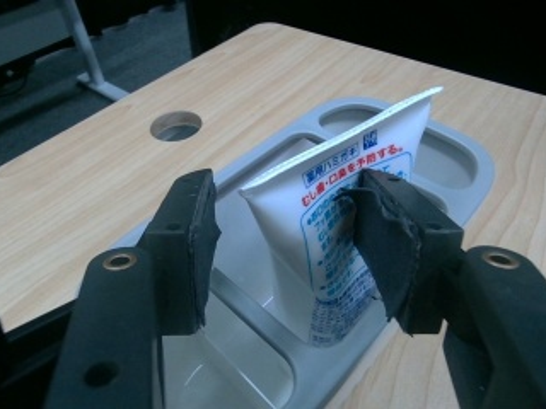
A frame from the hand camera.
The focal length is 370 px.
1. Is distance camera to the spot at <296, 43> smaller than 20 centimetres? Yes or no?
no
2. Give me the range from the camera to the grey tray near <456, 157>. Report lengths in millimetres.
146 millimetres from the camera.
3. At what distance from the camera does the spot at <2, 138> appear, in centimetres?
The camera is 142.2 centimetres from the spot at <2, 138>.
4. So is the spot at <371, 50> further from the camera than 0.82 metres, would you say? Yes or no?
no
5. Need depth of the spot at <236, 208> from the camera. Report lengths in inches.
5.8 inches from the camera.
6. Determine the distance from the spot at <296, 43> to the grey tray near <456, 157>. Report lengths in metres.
About 0.366 metres.
